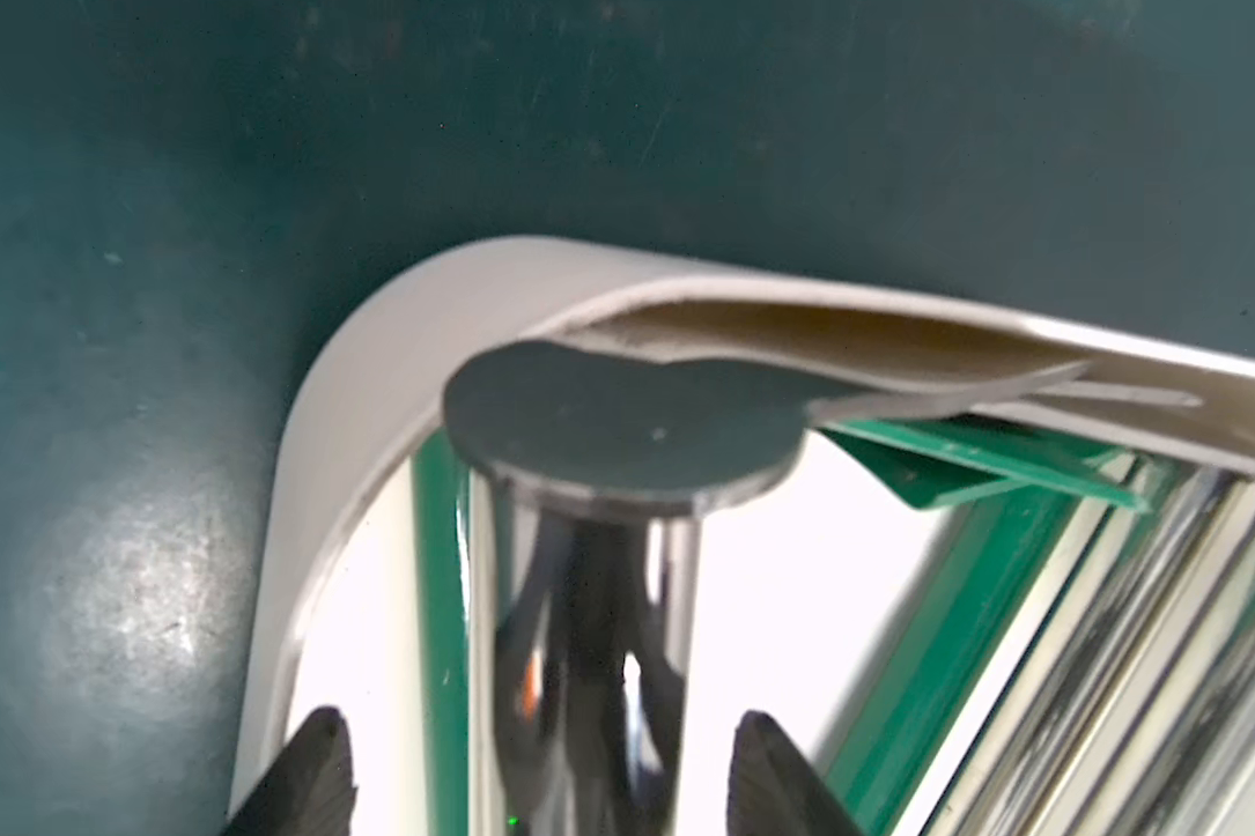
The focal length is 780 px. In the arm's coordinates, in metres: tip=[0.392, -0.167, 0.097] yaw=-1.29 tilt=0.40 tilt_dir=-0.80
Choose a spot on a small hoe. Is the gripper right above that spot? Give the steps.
Small hoe: pixel (584, 587)
Spot straight below the gripper: (541, 763)
Error right in the picture ≈ 0.002 m
Error up in the picture ≈ 0.028 m
Picture right, in the arm's axes = (cos(yaw), sin(yaw)) = (cos(-1.29), sin(-1.29)) = (0.277, -0.961)
Picture up, in the arm's axes = (-sin(yaw), cos(yaw)) = (0.961, 0.277)
Move = error right × picture right + error up × picture up = 0.002 × (0.277, -0.961) + 0.028 × (0.961, 0.277) = (0.027, 0.006) m
Goal = tip + move = (0.392, -0.167) + (0.027, 0.006) = (0.419, -0.161) m
Length of the move = √(0.027² + 0.006²) = 0.028 m
Lined up (within 0.02 m)? 0.028 ≥ 0.02, so no
